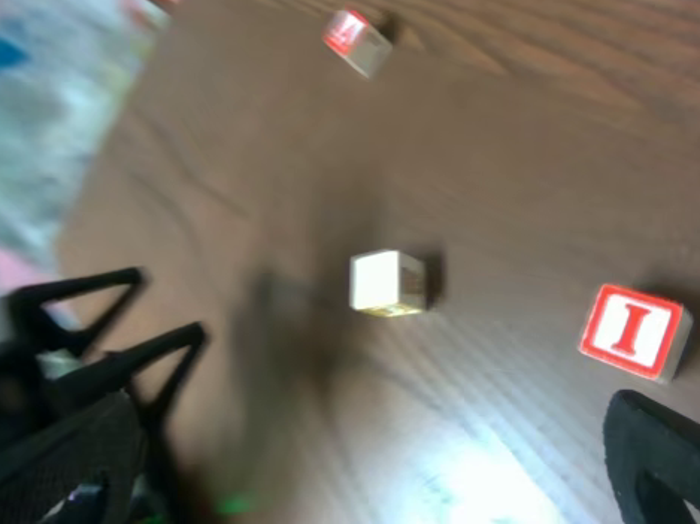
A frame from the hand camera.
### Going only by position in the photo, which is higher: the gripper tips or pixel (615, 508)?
In the photo, the gripper tips appear higher than pixel (615, 508).

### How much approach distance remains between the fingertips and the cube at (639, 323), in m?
0.09 m or so.

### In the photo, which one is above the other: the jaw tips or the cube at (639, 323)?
In the photo, the cube at (639, 323) is above the jaw tips.

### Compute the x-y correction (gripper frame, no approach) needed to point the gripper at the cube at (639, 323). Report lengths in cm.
Go 11 cm right and 3 cm down.

